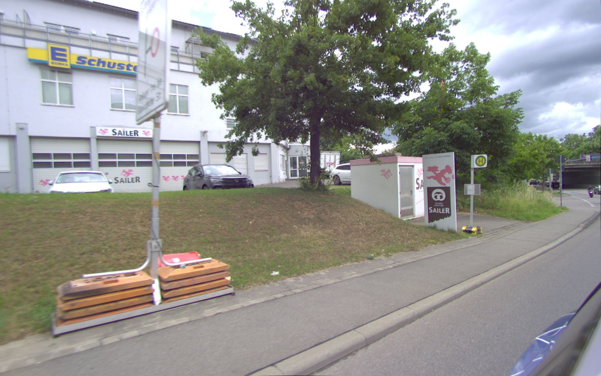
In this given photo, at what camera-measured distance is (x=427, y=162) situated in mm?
10242

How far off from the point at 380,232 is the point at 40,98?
20.9m

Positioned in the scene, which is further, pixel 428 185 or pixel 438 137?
pixel 438 137

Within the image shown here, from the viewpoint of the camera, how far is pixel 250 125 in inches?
401

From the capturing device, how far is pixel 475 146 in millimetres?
19643

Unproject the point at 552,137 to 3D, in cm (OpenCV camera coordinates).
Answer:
(3956, -704, 4794)

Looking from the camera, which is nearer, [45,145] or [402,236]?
[402,236]

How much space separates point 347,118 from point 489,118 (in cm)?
1184

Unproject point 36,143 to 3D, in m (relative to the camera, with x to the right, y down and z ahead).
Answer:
(-15.45, -2.32, 18.43)

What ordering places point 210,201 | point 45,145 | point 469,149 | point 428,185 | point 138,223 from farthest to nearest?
point 45,145 → point 469,149 → point 428,185 → point 210,201 → point 138,223

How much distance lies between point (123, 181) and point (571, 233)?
2318 centimetres

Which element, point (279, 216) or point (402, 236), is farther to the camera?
point (402, 236)

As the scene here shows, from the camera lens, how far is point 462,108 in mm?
17163

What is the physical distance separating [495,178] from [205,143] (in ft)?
63.4

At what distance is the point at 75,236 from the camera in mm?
4873

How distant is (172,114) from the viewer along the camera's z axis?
22.3 m

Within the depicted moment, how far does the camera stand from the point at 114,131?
2009 centimetres

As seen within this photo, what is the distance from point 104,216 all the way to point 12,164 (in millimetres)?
17859

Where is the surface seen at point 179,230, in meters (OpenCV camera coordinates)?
(-2.20, 0.83, 5.85)

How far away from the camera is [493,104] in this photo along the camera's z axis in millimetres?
16995

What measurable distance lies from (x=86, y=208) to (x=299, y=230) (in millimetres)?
4203

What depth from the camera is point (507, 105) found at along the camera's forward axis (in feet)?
59.7

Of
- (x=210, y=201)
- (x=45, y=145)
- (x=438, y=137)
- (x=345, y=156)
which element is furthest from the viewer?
(x=345, y=156)
